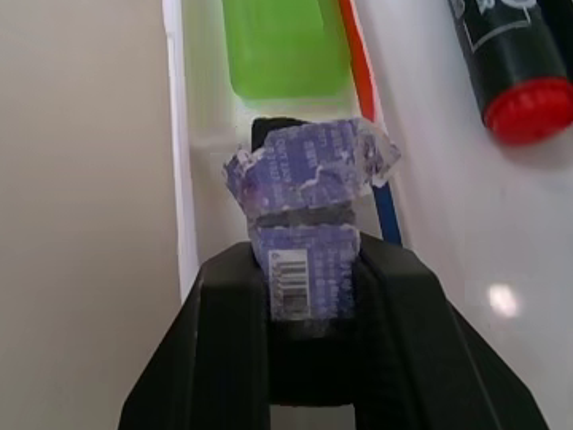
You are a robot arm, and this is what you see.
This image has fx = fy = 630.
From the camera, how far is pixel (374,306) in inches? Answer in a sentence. Pixel (374,306) appears at a camera distance of 3.0 inches.
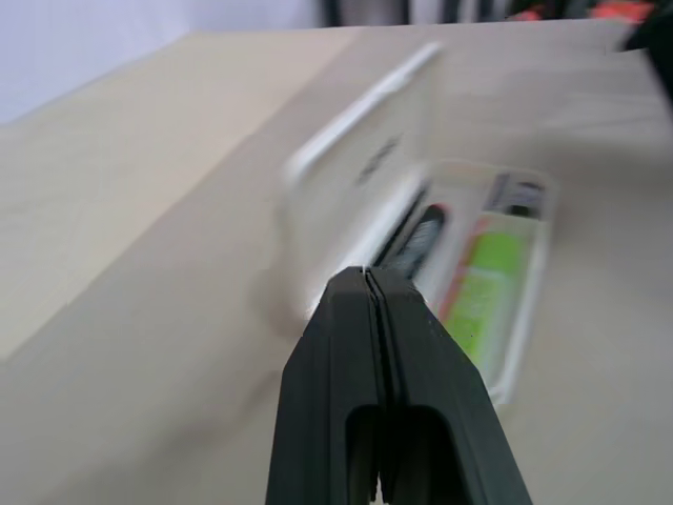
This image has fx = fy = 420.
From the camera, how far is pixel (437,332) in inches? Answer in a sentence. Pixel (437,332) appears at a camera distance of 2.8 inches.
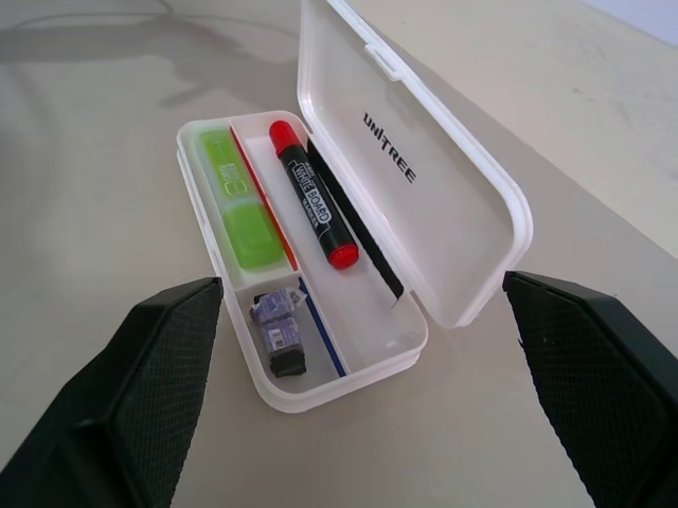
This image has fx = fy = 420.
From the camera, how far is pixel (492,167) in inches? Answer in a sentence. Pixel (492,167) appears at a camera distance of 5.5 inches.
